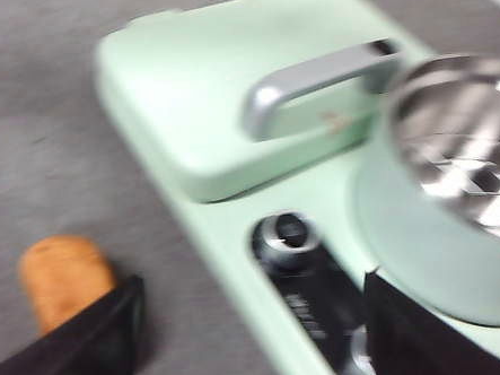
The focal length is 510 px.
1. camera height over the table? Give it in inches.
13.2
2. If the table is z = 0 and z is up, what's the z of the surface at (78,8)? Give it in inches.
0.0
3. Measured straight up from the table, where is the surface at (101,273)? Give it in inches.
1.8
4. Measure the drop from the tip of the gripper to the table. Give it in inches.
8.7
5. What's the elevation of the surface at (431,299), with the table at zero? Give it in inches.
2.5
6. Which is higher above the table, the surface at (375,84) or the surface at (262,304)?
surface at (375,84)
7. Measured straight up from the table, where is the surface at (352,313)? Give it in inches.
2.3
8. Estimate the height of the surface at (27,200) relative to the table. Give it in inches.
0.0
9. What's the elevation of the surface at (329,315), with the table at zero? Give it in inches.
2.2
